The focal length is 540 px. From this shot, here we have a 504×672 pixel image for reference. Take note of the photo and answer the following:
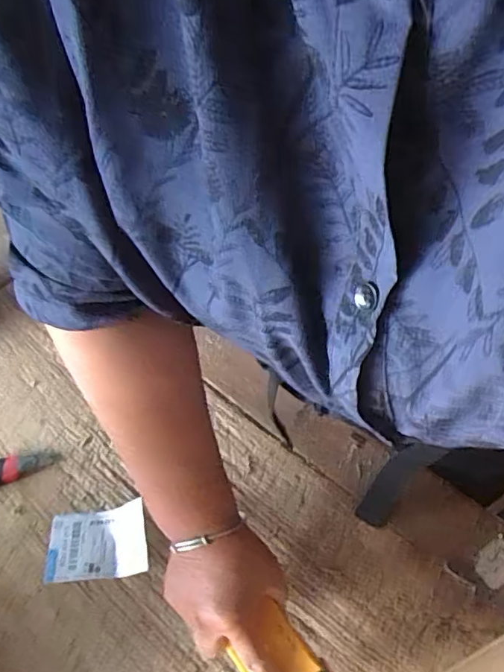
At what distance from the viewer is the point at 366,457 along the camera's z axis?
62.3 centimetres

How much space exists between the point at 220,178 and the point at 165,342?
0.206 metres

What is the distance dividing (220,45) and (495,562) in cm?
55.7

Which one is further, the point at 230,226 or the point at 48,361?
the point at 48,361

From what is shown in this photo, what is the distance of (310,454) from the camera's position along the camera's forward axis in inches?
24.94

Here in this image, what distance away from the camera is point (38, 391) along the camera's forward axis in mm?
716

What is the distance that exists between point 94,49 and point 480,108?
12.7 centimetres

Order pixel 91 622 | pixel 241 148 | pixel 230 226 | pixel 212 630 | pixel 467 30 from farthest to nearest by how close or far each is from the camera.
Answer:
pixel 91 622
pixel 212 630
pixel 230 226
pixel 241 148
pixel 467 30

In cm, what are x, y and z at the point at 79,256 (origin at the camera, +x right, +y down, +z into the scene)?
(-9.7, -4.2, 31.7)

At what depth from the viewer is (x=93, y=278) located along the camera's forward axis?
332mm

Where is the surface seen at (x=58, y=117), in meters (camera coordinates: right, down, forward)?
(-0.074, -0.081, 0.223)

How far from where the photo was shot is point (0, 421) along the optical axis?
68.7cm

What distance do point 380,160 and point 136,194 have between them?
0.110m

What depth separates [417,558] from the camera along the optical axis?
1.807ft

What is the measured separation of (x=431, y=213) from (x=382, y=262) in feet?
0.082

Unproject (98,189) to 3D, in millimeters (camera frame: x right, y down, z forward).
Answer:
(-66, -61, 248)

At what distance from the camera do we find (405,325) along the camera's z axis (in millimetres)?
231

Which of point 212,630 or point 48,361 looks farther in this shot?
point 48,361

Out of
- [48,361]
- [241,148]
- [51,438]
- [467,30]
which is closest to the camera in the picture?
[467,30]

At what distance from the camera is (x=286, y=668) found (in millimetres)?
411

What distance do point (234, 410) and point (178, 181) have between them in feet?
1.510

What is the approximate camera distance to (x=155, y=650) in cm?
51.1

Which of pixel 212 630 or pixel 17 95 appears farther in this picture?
pixel 212 630
